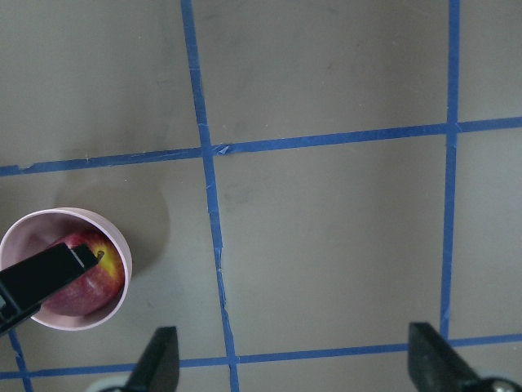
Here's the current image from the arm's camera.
[request] Give the lateral move that would center the gripper on the apple at 99,278. Roughly is fine.
[reply] Roughly 16 cm left.
[request] Am I, at my fingertips, closer than 17 cm to the bowl at 24,225?
[reply] No.
[request] distance camera the apple at 99,278
Roughly is fine.
[reply] 33 cm from the camera.
